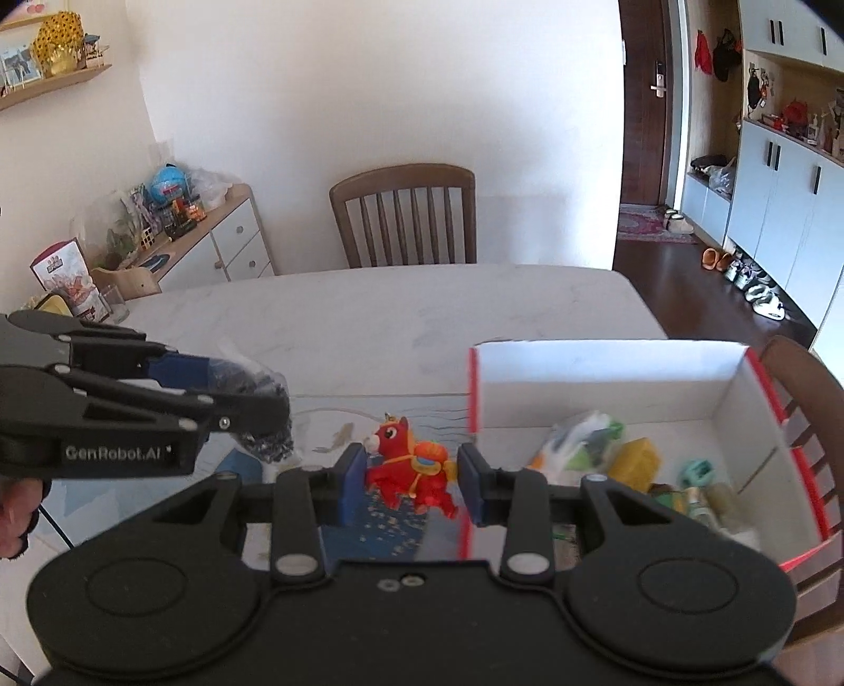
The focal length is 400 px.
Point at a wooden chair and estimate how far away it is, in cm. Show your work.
Position in the image: (406, 217)
Endpoints: (334, 217), (475, 212)
Span in pixels = sqrt((475 - 334)**2 + (217 - 212)**2) = 141 px
True span ~ 43.2 cm
Distance = focal length * true span / span in pixels = 400 * 43.2 / 141 = 122.6 cm
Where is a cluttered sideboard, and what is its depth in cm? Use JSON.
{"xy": [211, 243], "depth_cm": 100.7}
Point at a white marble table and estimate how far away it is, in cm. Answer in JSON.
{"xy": [370, 317], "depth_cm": 56.2}
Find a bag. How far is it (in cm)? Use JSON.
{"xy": [264, 446], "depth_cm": 16.1}
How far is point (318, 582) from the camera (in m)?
0.05
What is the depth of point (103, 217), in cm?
81.6
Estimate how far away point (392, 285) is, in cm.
62.0
